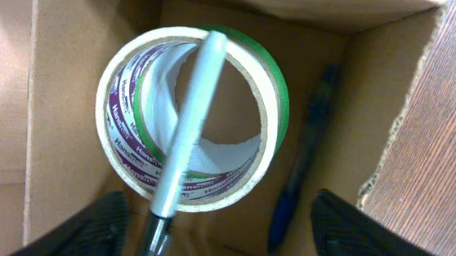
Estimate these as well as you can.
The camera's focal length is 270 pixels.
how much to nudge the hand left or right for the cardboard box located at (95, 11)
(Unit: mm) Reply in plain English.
Roughly 61 mm to the left for the cardboard box located at (95, 11).
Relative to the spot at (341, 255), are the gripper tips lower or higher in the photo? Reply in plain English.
In the photo, the gripper tips appear higher than the spot at (341, 255).
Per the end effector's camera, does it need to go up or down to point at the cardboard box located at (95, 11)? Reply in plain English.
Up, as the camera sees it.
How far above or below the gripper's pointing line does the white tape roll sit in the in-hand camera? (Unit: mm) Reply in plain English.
Approximately 7 mm up.
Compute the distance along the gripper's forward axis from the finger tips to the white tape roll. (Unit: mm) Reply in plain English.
Around 64 mm to go.
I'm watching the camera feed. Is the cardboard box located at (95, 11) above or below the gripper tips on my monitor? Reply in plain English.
The cardboard box located at (95, 11) appears above the gripper tips in the image.
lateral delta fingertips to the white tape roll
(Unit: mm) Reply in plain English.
Maybe 48 mm to the left.
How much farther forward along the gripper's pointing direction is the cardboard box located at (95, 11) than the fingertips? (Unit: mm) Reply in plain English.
Looks like 65 mm.
